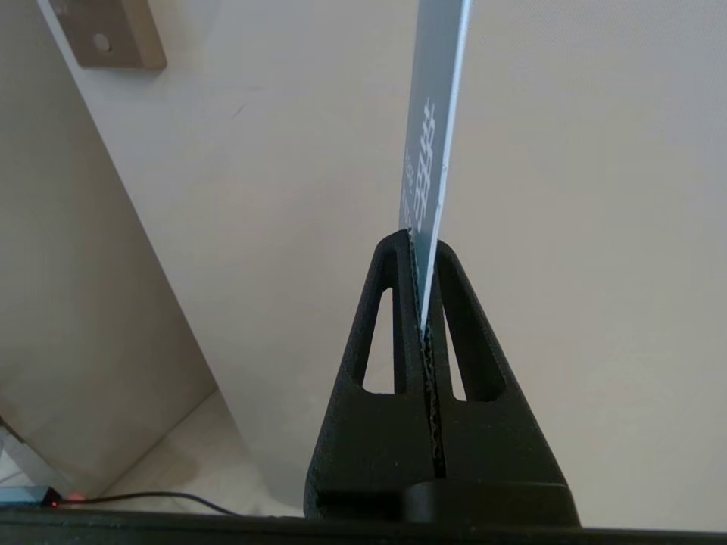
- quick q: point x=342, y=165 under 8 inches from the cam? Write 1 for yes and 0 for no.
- 0
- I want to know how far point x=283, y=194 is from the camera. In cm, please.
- The camera is 44.6 centimeters from point x=283, y=194.
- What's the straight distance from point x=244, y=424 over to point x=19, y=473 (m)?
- I'd say 0.613 meters.
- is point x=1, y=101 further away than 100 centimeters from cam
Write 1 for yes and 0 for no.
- 0
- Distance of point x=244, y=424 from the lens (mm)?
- Estimated at 788 millimeters.
